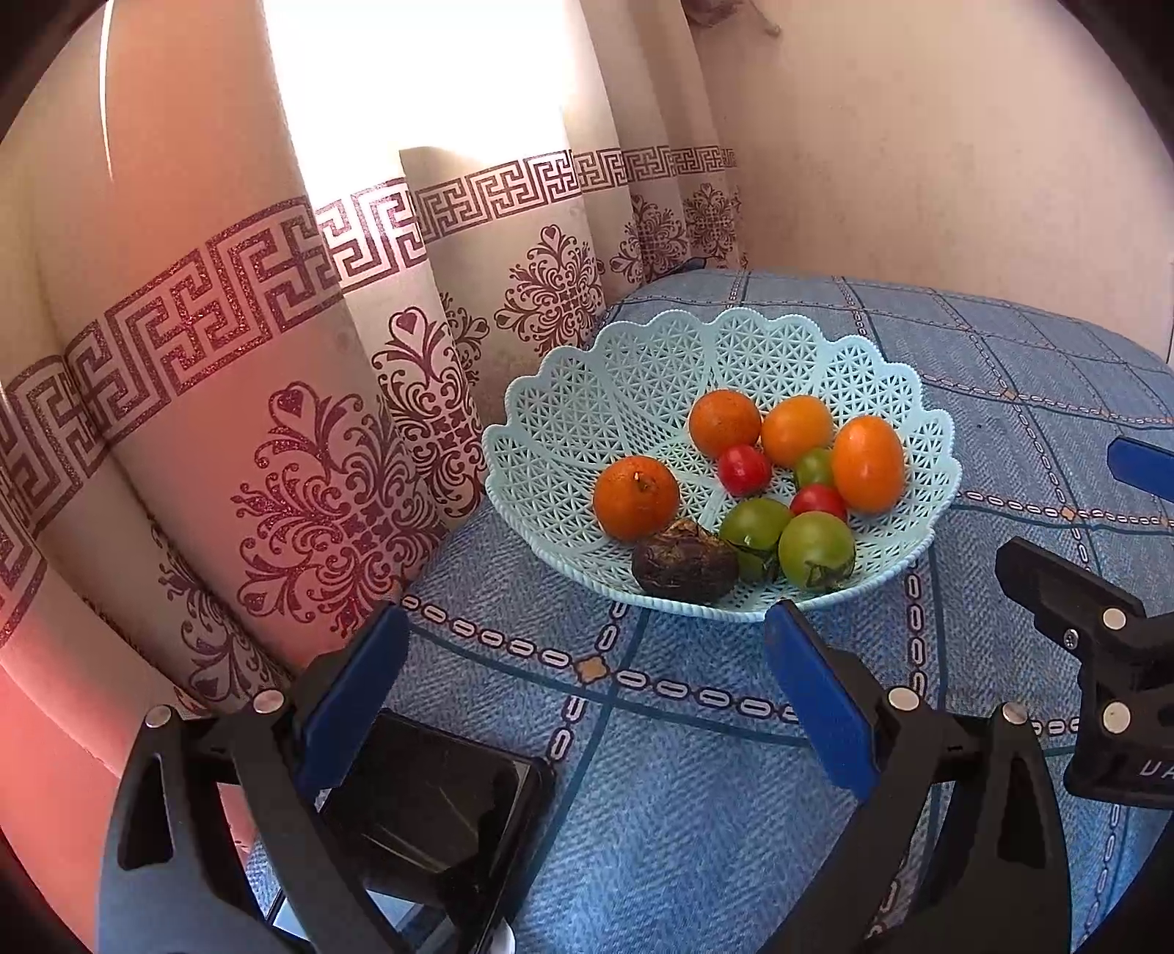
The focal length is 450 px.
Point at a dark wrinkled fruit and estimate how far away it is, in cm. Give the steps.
Position in the image: (687, 564)
Edges: (632, 554), (738, 567)
Size in the image = √((738 - 632)² + (567 - 554)²) = 107 px
Actual size ≈ 3.7 cm
Depth = focal length · actual size / size in the image = 450 · 3.7 / 107 = 15.6 cm
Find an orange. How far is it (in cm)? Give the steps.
Position in the image: (637, 494)
Edges: (595, 512), (675, 482)
Size in the image = √((675 - 595)² + (512 - 482)²) = 85 px
Actual size ≈ 3.7 cm
Depth = focal length · actual size / size in the image = 450 · 3.7 / 85 = 19.6 cm
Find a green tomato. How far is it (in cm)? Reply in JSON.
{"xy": [817, 551], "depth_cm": 13.1}
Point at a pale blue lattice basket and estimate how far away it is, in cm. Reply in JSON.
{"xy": [609, 402], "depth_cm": 26.3}
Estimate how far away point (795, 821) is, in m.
0.10
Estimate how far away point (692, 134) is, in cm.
58.0
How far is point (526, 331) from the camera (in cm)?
41.1
